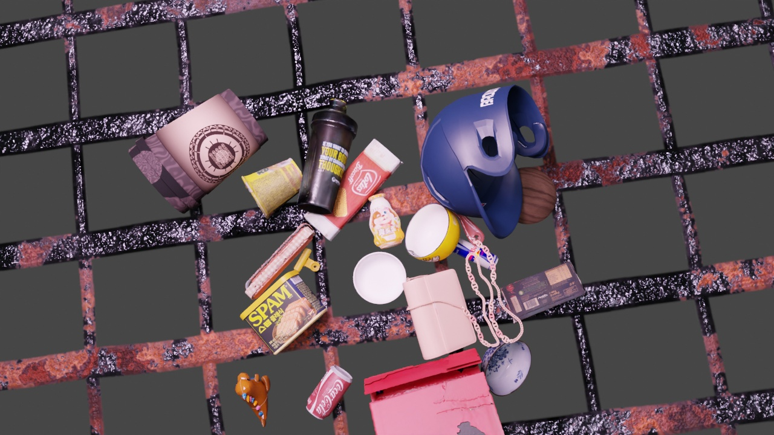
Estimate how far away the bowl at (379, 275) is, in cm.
111.6
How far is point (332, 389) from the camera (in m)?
1.067
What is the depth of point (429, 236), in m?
1.069
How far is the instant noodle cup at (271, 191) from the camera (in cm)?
113.4
